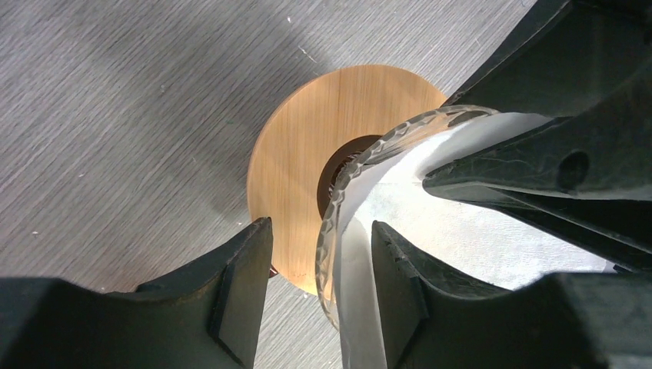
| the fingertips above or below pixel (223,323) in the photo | above |
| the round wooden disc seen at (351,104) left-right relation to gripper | right |
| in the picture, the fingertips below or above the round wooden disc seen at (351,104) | below |
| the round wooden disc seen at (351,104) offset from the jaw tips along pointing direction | 4 cm |
